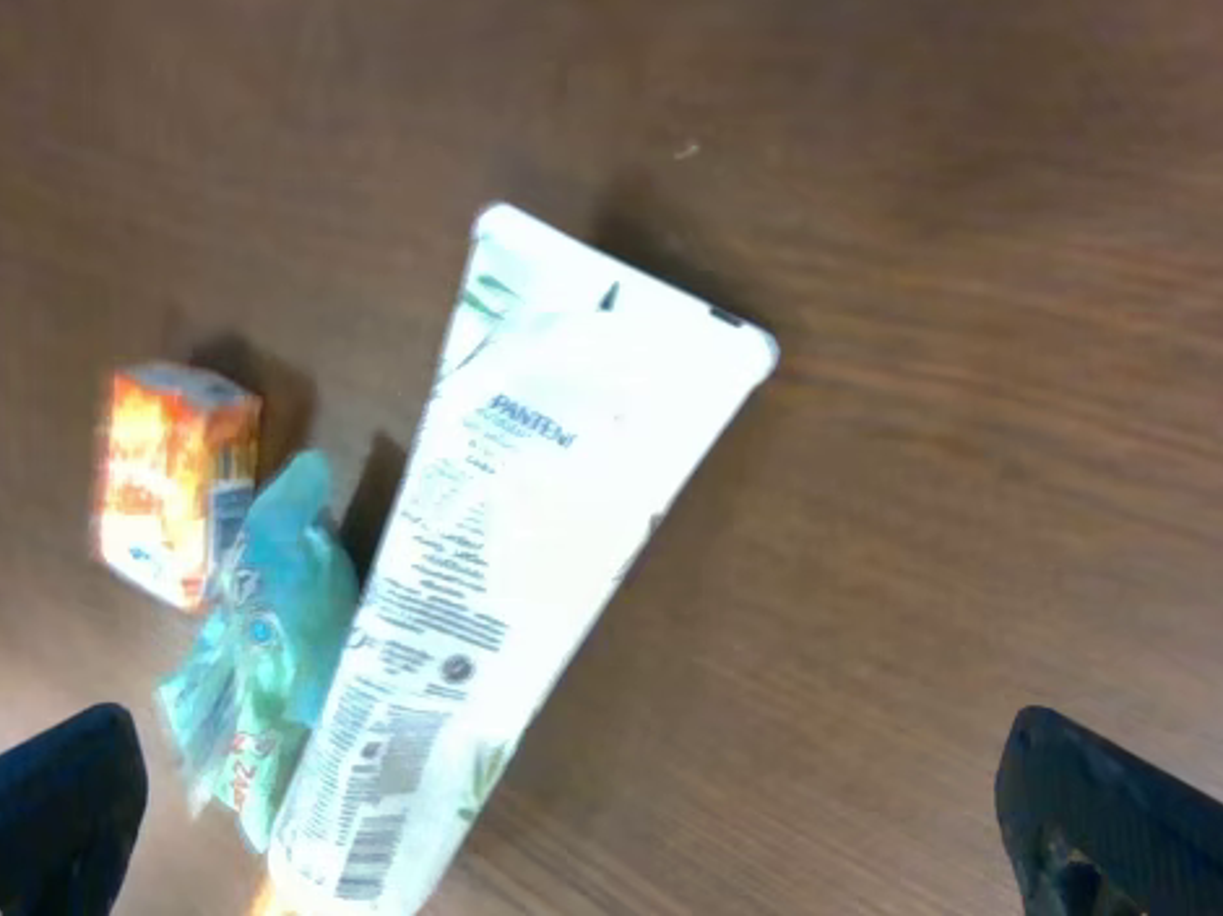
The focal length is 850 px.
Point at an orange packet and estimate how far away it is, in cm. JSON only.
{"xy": [183, 417], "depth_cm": 27.7}
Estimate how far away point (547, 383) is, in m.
0.199
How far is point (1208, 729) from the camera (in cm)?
16.0
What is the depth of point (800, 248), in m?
0.192
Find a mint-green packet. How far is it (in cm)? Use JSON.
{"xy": [240, 696], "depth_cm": 24.6}
